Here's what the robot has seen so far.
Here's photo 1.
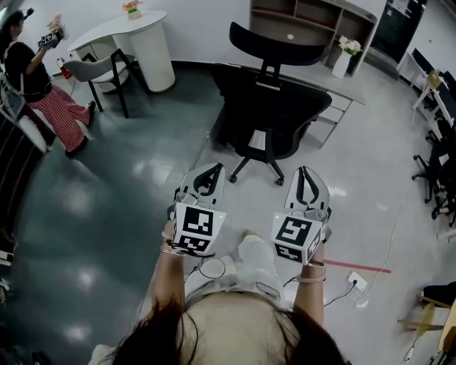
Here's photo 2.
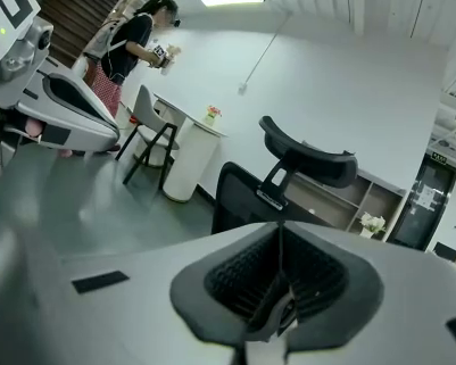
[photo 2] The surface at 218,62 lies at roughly 2.0 meters from the camera.
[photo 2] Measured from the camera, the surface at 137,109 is 1.4 meters away.
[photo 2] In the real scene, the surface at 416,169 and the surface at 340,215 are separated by 0.7 meters, point to point.
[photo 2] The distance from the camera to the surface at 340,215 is 1.1 meters.
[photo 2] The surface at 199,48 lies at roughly 2.3 meters from the camera.
